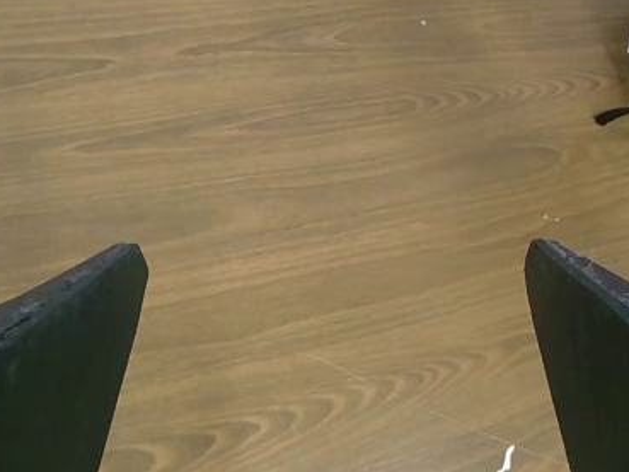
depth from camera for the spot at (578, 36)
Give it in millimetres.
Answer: Around 637 millimetres.
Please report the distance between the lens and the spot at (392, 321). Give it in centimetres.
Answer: The camera is 46.8 centimetres from the spot at (392, 321).
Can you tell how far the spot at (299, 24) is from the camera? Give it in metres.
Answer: 0.557 metres, roughly.
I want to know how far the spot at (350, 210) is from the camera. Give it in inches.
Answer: That's 19.5 inches.
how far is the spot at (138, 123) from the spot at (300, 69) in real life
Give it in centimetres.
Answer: Around 14.1 centimetres, point to point.
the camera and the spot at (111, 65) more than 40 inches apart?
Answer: no
